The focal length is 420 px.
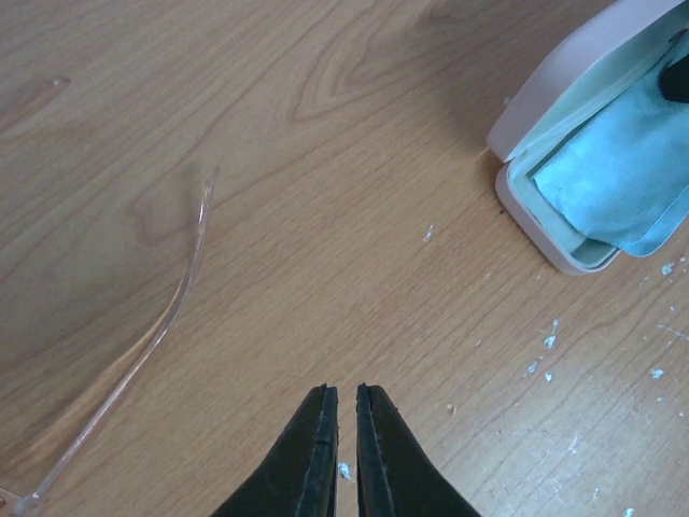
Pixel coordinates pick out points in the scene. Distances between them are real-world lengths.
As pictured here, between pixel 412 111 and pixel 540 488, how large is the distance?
7.58 inches

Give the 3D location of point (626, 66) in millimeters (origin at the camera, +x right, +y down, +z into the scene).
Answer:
(142, -96, 207)

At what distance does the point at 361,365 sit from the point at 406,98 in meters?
0.138

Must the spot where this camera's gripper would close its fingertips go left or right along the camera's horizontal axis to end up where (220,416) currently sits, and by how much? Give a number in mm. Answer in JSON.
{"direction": "left", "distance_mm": 53}

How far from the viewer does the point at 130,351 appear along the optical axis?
0.178 m

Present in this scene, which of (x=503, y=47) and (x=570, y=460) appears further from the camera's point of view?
(x=503, y=47)

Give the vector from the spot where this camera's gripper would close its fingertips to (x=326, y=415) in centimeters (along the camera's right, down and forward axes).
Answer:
(-0.4, -0.5, -1.5)

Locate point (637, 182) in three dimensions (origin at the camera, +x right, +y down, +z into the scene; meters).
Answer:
(0.158, -0.041, 0.222)

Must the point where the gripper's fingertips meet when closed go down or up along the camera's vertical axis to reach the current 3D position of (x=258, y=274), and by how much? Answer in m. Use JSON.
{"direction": "up", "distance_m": 0.028}

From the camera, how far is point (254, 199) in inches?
7.82

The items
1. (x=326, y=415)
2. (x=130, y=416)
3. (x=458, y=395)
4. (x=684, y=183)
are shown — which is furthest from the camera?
(x=684, y=183)

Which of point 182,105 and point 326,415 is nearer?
point 326,415

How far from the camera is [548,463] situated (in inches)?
7.66

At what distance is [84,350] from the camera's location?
17.6 cm

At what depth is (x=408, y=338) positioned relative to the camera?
0.197 m

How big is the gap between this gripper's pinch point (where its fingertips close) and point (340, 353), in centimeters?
9.6

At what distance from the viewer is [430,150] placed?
0.711ft

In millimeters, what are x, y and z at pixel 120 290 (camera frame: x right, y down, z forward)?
(-96, 13, 182)

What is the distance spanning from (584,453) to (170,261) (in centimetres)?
21.2

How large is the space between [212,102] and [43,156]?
7.9cm

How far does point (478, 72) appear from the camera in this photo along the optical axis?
9.04 inches

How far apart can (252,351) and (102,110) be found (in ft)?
0.436

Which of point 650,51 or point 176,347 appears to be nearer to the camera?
point 176,347

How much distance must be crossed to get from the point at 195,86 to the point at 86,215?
0.080m

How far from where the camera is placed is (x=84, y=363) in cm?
17.5

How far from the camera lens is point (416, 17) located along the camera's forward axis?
0.757 ft

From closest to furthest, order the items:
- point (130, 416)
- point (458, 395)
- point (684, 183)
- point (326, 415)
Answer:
point (326, 415), point (130, 416), point (458, 395), point (684, 183)
